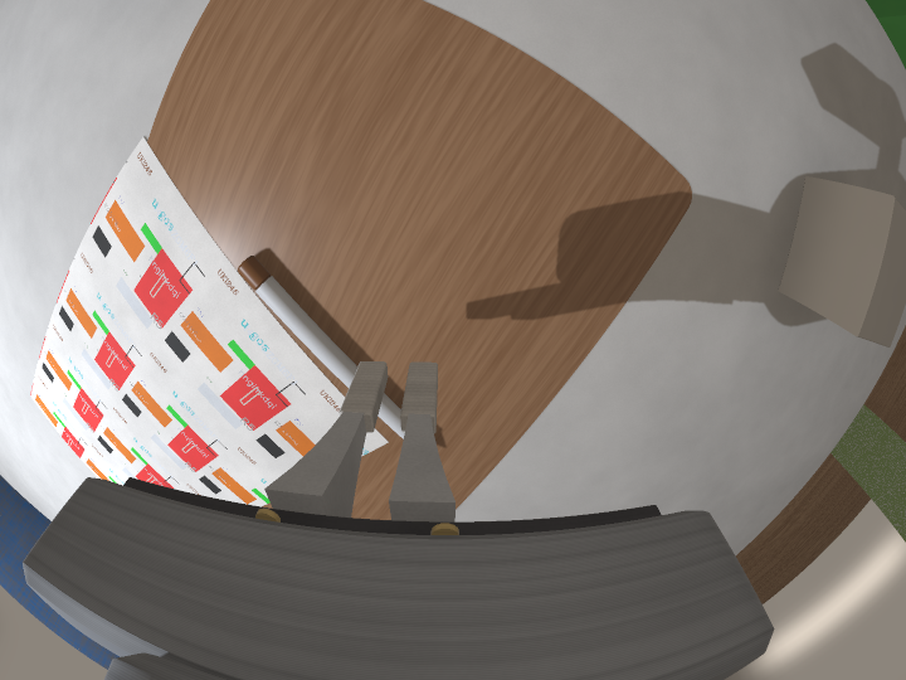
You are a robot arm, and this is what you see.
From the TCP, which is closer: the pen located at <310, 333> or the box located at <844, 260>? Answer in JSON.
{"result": "pen"}

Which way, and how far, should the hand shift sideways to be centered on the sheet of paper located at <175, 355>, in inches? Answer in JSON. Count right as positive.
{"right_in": -5.4}

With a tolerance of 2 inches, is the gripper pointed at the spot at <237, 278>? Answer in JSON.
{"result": false}

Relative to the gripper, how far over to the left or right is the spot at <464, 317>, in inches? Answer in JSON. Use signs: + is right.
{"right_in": 1.0}

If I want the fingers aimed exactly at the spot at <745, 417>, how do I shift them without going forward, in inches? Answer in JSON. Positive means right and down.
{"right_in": 8.9, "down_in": 2.7}

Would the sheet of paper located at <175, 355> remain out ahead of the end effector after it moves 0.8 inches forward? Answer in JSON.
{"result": true}

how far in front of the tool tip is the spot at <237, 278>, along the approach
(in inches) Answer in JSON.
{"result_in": 1.4}

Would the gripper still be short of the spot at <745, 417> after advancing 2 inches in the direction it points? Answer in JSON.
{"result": false}

